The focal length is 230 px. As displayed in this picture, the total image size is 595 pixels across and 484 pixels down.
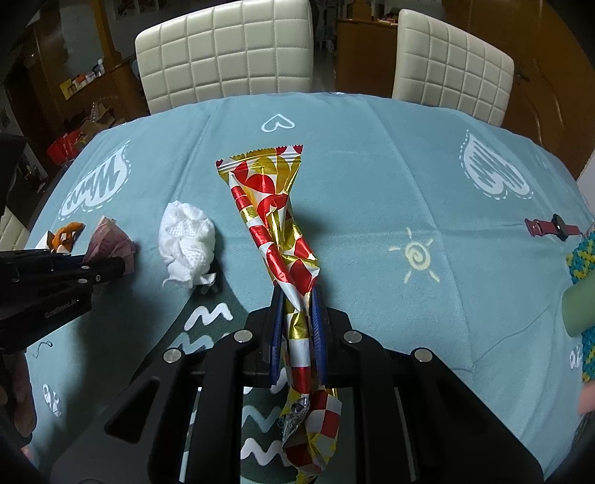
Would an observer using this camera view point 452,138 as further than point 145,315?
Yes

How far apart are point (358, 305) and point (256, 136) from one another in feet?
0.73

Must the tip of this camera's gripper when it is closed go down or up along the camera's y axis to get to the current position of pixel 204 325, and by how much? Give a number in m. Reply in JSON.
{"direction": "down", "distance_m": 0.023}

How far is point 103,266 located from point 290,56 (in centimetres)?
45.4

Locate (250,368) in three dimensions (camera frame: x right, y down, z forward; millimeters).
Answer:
(-15, 41, 63)

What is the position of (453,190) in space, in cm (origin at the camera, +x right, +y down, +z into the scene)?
(17.0, -5.3, 20.3)

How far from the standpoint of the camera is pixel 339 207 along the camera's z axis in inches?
7.56

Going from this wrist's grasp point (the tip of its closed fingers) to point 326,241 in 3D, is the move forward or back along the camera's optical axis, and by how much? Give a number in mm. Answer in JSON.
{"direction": "forward", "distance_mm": 45}

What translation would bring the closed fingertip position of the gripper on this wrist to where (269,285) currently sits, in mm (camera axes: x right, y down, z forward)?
(-20, -5, 27)

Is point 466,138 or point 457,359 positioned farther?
point 466,138

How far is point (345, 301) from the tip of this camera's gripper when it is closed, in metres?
0.04

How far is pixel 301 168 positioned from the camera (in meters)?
0.22

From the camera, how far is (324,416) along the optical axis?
0.260 ft

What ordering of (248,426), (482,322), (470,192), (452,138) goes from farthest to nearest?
(452,138) → (470,192) → (482,322) → (248,426)

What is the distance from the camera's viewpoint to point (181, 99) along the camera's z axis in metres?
0.41

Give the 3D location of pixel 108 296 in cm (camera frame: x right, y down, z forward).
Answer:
(-17.0, 5.1, 14.9)

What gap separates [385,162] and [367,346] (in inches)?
8.17

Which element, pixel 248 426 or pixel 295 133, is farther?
pixel 295 133

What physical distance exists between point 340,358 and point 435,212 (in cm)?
17.9

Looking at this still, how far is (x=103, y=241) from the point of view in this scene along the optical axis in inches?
5.31

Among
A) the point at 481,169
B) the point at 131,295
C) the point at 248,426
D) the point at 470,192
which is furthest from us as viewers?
the point at 481,169

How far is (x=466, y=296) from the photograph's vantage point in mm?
141

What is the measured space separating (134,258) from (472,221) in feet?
1.07

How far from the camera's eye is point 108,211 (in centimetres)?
20.5

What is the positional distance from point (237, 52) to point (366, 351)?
515 millimetres

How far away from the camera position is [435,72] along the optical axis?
0.35 meters

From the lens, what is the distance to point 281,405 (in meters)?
0.11
